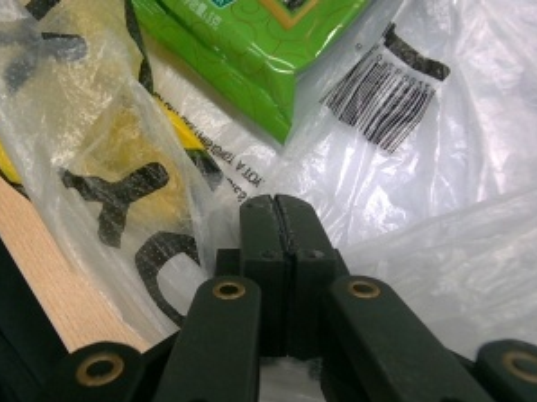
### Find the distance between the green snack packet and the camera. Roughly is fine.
11 centimetres

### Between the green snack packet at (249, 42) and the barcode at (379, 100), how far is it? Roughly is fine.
4 centimetres

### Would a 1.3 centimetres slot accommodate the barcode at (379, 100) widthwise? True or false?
false

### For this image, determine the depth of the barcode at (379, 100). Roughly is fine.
11 centimetres

